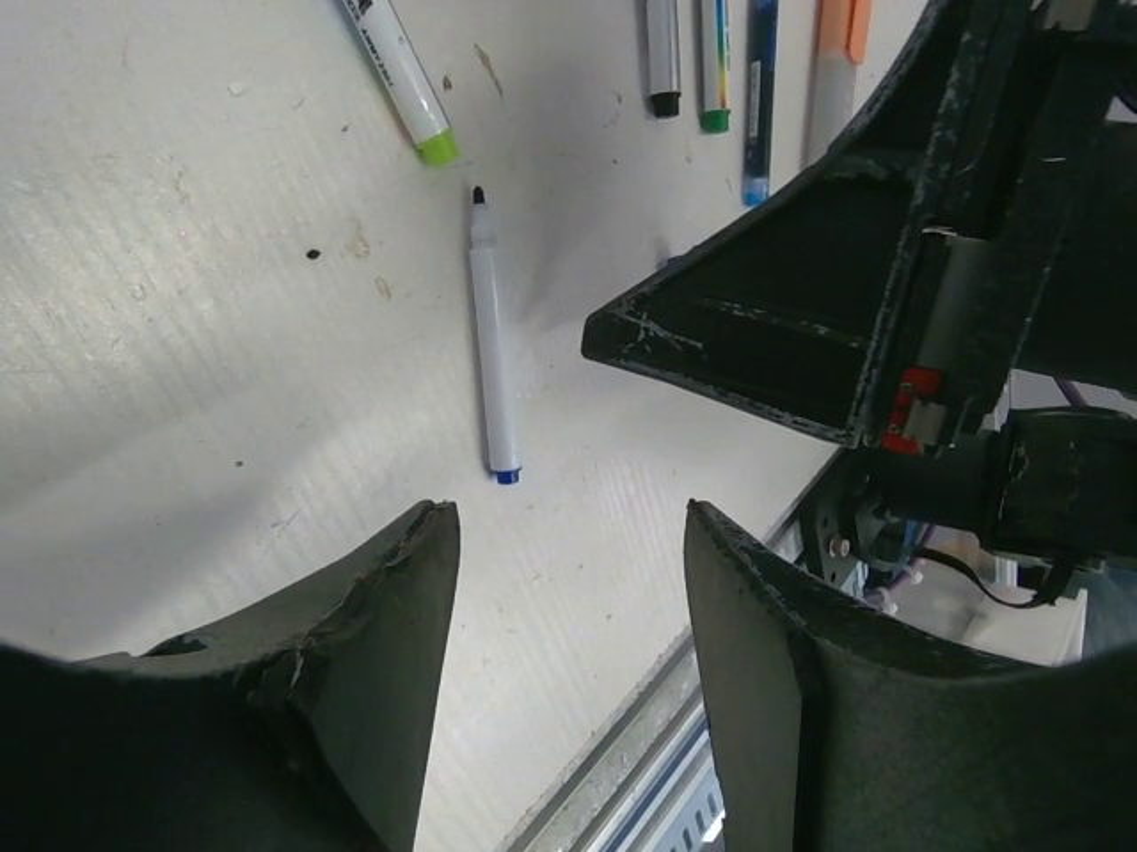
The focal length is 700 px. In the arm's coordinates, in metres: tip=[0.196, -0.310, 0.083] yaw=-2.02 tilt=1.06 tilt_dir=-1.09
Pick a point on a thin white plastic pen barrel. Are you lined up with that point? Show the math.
Thin white plastic pen barrel: pixel (494, 354)
Where the gripper would land if lowered vertically: (398, 479)
Offset right in the image ≈ 0.032 m
Offset up in the image ≈ 0.034 m
Image right, in the arm's axes = (cos(yaw), sin(yaw)) = (cos(-2.02), sin(-2.02)) = (-0.434, -0.901)
Image up, in the arm's axes = (-sin(yaw), cos(yaw)) = (0.901, -0.434)
Move = offset right × image right + offset up × image up = 0.032 × (-0.434, -0.901) + 0.034 × (0.901, -0.434) = (0.017, -0.044) m
Goal = tip + move = (0.196, -0.310) + (0.017, -0.044) = (0.213, -0.354) m
Distance to move = √(0.017² + (-0.044)²) = 0.047 m
Lined up (within 0.02 m)? 0.047 ≥ 0.02, so no
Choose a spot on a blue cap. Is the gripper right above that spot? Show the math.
Blue cap: pixel (752, 185)
Where the gripper would land if lowered vertically: (398, 479)
Offset right in the image ≈ 0.169 m
Offset up in the image ≈ 0.108 m
Image right, in the arm's axes = (cos(yaw), sin(yaw)) = (cos(-2.02), sin(-2.02)) = (-0.434, -0.901)
Image up, in the arm's axes = (-sin(yaw), cos(yaw)) = (0.901, -0.434)
Move = offset right × image right + offset up × image up = 0.169 × (-0.434, -0.901) + 0.108 × (0.901, -0.434) = (0.024, -0.199) m
Goal = tip + move = (0.196, -0.310) + (0.024, -0.199) = (0.220, -0.509) m
Distance to move = √(0.024² + (-0.199)²) = 0.200 m
Lined up (within 0.02 m)? 0.200 ≥ 0.02, so no
